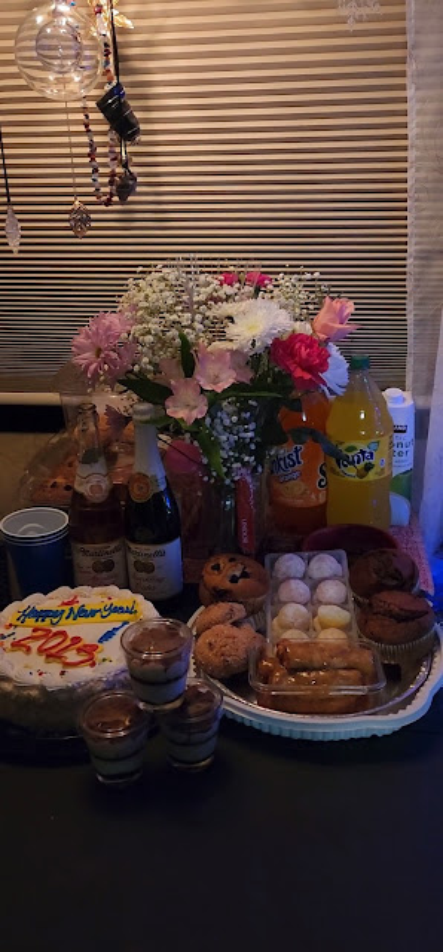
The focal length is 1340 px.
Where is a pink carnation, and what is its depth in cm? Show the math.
Position in the image: (104, 348)
Endpoints: (94, 386), (110, 311)
Apparent span = √((110 − 94)² + (386 − 311)²) = 77 px
Real span ≈ 9.4 cm
Depth = focal length × real span ÷ apparent span = 1340 × 9.4 ÷ 77 = 163.6 cm
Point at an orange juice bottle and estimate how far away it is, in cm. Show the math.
Position in the image: (361, 449)
Endpoints: (360, 521), (361, 357)
Apparent span = √((361 − 360)² + (521 − 357)²) = 164 px
Real span ≈ 22.5 cm
Depth = focal length × real span ÷ apparent span = 1340 × 22.5 ÷ 164 = 183.8 cm
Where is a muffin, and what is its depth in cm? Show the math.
Position in the image: (399, 625)
Endpoints: (360, 609), (431, 643)
Apparent span = √((431 − 360)² + (643 − 609)²) = 79 px
Real span ≈ 9.3 cm
Depth = focal length × real span ÷ apparent span = 1340 × 9.3 ÷ 79 = 157.7 cm
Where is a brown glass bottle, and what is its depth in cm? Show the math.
Position in the image: (152, 521)
Endpoints: (141, 403), (162, 613)
Apparent span = √((162 − 141)² + (613 − 403)²) = 211 px
Real span ≈ 26.6 cm
Depth = focal length × real span ÷ apparent span = 1340 × 26.6 ÷ 211 = 168.9 cm
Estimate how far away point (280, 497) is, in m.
1.84
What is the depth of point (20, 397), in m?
2.22
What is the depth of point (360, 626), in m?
1.58
